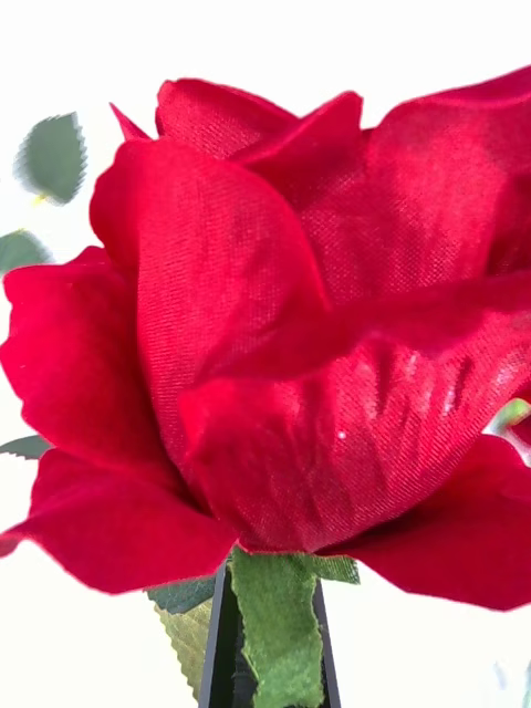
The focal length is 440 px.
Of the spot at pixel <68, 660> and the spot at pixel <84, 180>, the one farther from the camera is the spot at pixel <68, 660>.
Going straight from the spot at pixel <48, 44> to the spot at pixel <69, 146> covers 49 mm.
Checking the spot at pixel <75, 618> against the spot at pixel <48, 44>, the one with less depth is the spot at pixel <48, 44>.
